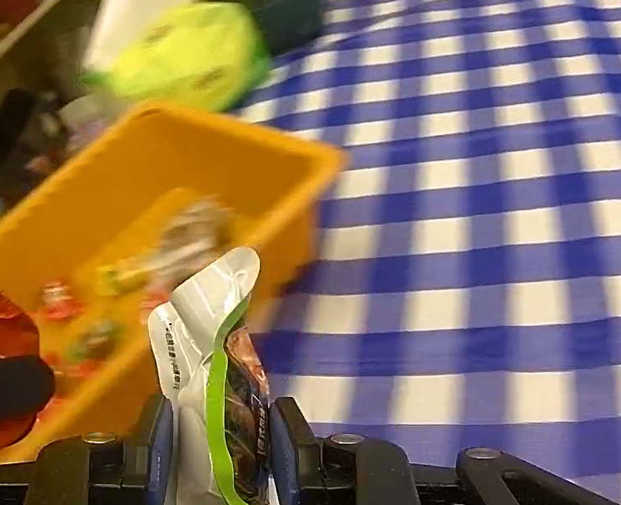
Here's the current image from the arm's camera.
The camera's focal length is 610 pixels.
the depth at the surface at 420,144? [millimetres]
The depth is 427 mm.
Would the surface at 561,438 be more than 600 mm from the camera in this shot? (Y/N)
N
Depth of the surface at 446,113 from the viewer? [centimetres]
45 cm.
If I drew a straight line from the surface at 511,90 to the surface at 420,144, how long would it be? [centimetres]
My estimate is 9 cm.
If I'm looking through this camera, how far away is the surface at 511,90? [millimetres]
440 mm from the camera.
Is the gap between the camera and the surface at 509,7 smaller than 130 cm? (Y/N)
Y
